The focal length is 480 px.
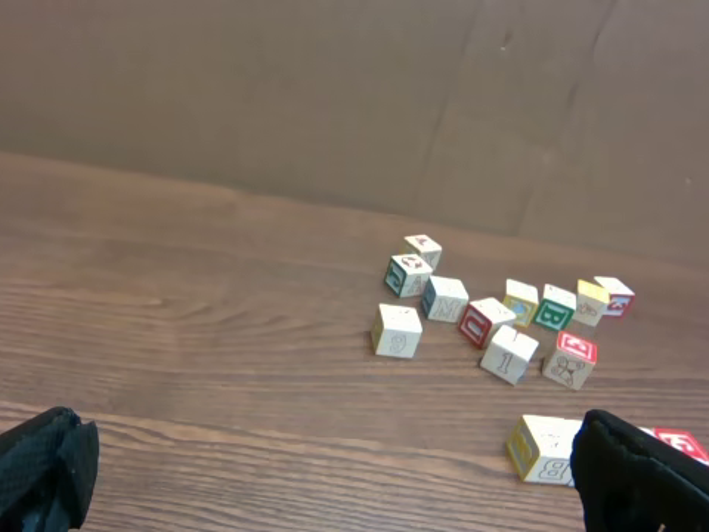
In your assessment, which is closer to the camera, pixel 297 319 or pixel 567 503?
pixel 567 503

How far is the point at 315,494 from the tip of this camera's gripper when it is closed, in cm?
19.3

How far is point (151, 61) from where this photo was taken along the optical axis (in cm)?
52.6

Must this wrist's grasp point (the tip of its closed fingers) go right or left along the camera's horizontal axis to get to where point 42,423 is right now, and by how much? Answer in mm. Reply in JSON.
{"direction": "left", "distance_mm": 47}

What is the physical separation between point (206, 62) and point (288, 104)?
10.3 cm

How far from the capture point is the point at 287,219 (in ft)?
1.803

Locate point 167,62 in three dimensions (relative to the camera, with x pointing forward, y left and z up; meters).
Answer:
(0.527, 0.212, 0.230)

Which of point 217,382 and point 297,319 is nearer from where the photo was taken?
point 217,382

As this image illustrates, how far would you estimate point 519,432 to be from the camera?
0.315 meters

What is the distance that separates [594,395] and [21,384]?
1.355ft

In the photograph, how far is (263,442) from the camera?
283 mm

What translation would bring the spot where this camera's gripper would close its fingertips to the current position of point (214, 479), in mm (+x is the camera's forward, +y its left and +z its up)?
(160, 68, -83)

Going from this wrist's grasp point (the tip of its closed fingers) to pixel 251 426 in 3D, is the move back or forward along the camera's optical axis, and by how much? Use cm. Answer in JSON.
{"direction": "forward", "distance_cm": 19.7}

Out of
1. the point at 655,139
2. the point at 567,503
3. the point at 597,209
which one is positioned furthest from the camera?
the point at 597,209

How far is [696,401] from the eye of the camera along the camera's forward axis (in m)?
0.420

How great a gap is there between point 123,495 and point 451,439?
20.1cm

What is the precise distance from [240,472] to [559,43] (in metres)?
0.540

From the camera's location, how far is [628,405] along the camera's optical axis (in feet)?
1.295

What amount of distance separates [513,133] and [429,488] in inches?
17.61

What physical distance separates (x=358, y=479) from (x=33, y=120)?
0.565m

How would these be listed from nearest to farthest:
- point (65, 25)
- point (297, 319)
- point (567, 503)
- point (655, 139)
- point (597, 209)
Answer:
point (567, 503), point (297, 319), point (65, 25), point (655, 139), point (597, 209)

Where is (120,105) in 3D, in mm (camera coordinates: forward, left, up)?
(549, 279, 191)

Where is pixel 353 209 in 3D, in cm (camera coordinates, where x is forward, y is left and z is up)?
(61.7, 0.2, 7.2)

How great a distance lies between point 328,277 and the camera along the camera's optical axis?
0.463m

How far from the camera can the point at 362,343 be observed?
38.6 cm

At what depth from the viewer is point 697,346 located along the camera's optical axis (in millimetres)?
505

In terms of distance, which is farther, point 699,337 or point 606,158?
point 606,158
